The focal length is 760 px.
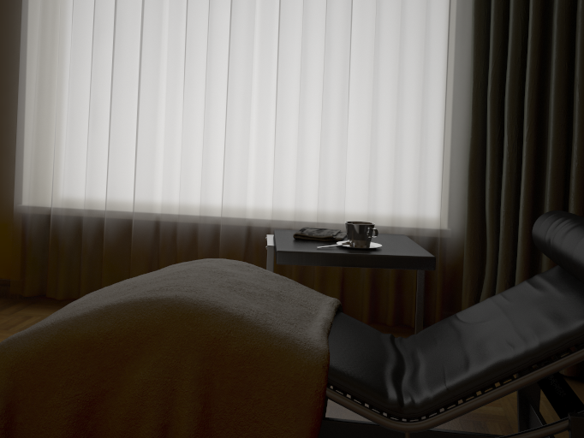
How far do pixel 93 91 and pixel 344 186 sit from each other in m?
1.27

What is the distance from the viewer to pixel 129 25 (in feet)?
11.5

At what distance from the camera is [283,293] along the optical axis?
80.1 inches

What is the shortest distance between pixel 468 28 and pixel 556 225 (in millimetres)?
1644

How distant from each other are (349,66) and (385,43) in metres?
0.19

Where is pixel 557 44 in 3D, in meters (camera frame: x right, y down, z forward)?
(1.01, -0.67, 2.91)

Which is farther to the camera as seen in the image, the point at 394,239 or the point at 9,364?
the point at 394,239

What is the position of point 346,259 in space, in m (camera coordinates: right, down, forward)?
(0.17, 0.12, 2.41)

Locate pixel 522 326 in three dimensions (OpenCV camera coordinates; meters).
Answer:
(0.53, 0.24, 1.82)

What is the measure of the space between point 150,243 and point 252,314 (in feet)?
6.38

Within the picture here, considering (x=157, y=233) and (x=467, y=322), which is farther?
(x=157, y=233)

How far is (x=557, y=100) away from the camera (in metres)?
2.92

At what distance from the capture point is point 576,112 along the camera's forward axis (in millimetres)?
2878

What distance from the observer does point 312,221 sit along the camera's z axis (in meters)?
3.52

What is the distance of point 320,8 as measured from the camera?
3405mm

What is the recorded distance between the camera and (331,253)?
241 centimetres

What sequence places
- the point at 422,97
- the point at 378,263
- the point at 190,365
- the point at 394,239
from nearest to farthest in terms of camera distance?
1. the point at 190,365
2. the point at 378,263
3. the point at 394,239
4. the point at 422,97

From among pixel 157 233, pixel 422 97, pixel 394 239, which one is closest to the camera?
pixel 394 239

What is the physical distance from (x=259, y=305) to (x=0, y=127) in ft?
7.96

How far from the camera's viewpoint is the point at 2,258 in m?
3.78

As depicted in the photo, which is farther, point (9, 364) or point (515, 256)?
point (515, 256)

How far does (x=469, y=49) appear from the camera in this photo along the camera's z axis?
334 centimetres

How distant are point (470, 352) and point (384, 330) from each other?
175cm
